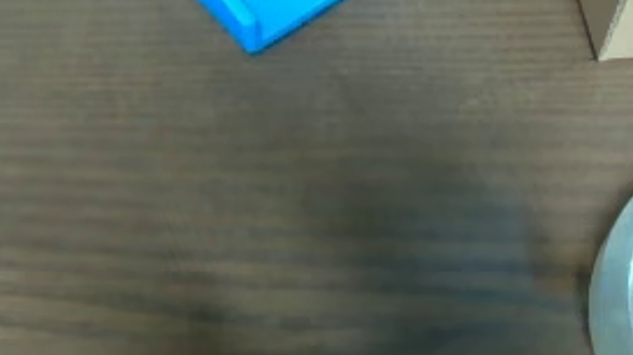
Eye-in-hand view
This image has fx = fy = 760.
Need depth of the point at column 300, row 212 from the camera. Approximately 21.1 cm.
Need depth of the point at column 198, row 267 from the camera. Approximately 20.6 cm.
Need depth of the point at column 107, row 270 from the camera. Approximately 20.8 cm.
